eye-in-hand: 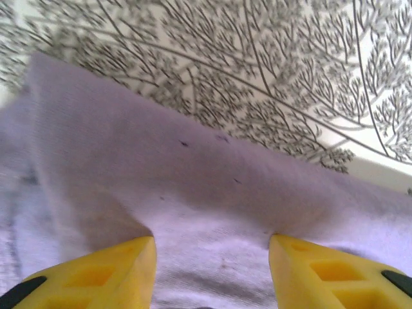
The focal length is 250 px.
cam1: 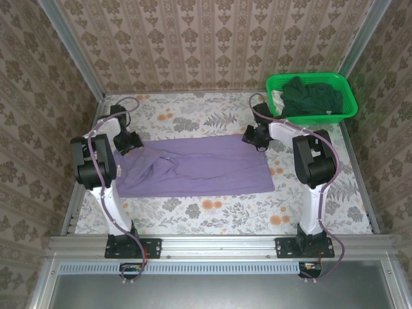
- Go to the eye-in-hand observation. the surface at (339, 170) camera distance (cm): 9.6
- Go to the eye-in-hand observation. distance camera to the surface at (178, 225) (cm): 9.1
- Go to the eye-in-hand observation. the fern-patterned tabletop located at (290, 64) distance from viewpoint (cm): 8.2
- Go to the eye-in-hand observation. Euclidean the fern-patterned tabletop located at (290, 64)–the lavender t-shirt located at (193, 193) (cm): 5.4
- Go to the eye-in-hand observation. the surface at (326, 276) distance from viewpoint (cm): 7.2
